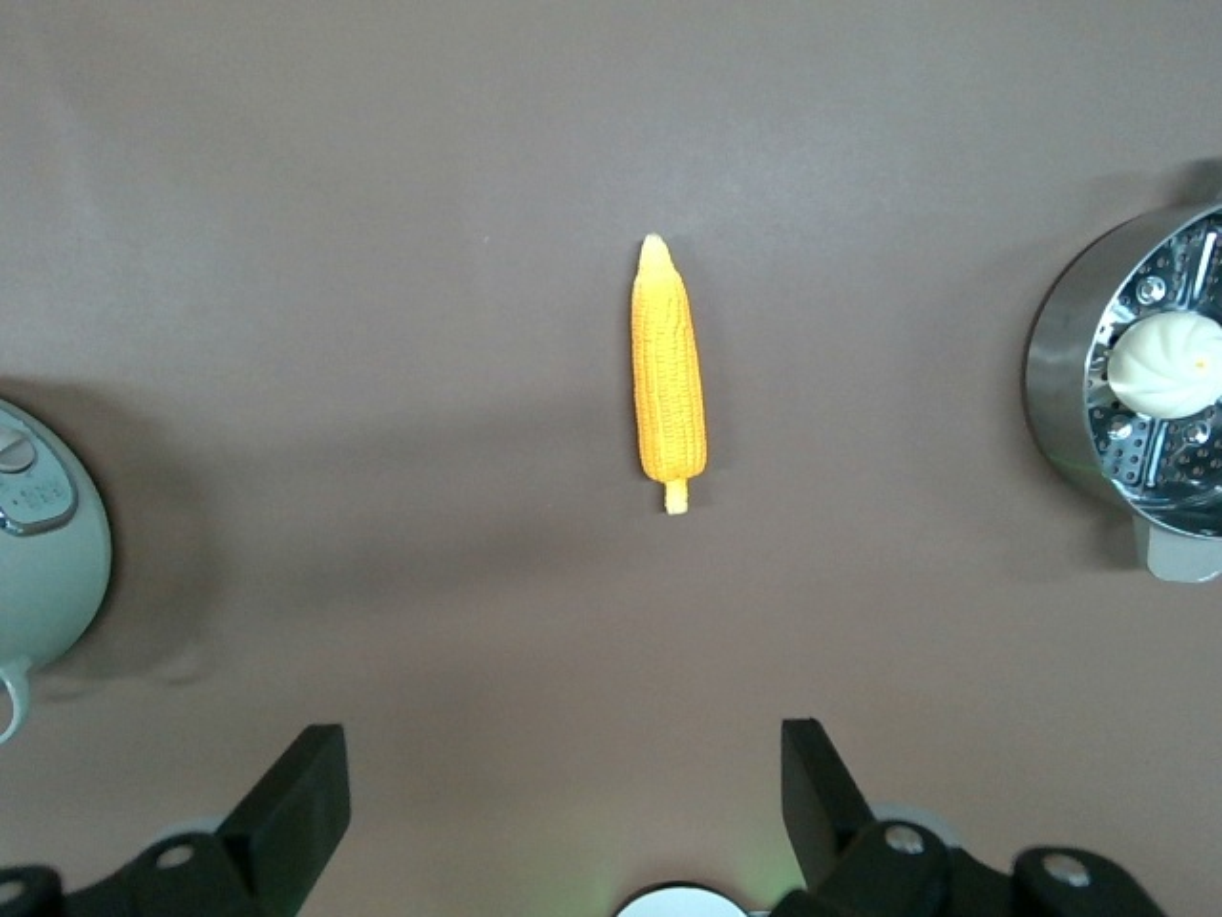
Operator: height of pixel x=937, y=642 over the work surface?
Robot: 0 millimetres
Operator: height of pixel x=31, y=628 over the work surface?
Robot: 102 millimetres
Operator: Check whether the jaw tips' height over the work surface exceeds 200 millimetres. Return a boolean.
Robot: true
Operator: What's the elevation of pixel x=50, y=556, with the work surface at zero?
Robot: 82 millimetres
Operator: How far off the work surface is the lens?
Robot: 578 millimetres
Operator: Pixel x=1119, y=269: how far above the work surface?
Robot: 53 millimetres
